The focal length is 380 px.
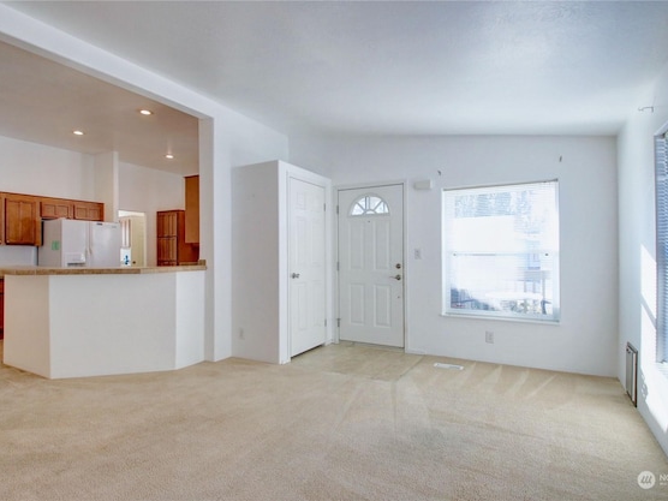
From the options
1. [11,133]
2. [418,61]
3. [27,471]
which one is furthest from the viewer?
[11,133]

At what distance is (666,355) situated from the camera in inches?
91.6

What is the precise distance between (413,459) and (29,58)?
4188 mm

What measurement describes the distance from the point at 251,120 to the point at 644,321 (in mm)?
4262

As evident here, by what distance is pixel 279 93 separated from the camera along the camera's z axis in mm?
3532

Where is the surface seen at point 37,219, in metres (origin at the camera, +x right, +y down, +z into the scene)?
(-4.38, -0.46, 5.70)

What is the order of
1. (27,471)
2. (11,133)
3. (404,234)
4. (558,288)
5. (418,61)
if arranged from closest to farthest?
(27,471), (418,61), (558,288), (404,234), (11,133)

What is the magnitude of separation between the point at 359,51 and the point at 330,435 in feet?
8.30

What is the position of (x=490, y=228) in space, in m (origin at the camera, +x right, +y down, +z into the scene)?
(1.71, -0.24, 4.10)

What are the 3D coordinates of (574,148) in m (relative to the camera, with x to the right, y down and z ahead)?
(2.35, -1.00, 3.65)

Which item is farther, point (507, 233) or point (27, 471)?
point (507, 233)

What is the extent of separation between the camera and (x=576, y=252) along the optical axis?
365 cm

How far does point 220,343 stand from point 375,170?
270cm

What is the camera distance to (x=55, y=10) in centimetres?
247

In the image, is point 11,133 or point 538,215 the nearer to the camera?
point 538,215

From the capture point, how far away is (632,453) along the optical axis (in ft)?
7.18

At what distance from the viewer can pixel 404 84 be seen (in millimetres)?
2954

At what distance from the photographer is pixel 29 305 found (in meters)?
3.70

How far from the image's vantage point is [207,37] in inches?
103

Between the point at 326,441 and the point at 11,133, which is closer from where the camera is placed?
the point at 326,441

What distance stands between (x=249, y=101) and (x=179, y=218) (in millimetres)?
3946

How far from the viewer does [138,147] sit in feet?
19.2

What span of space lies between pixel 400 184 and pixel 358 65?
1934mm
